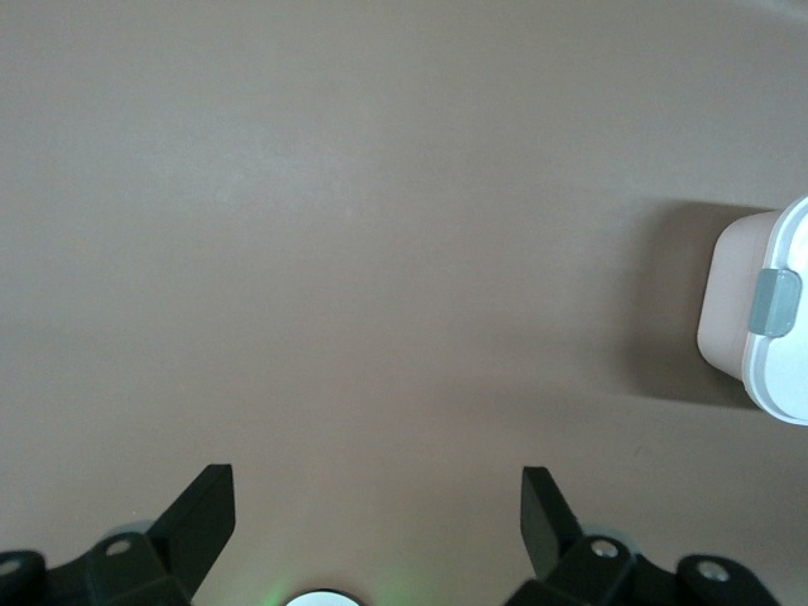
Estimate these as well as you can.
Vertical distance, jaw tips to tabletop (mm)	469
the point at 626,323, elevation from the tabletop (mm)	0
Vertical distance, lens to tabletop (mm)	623
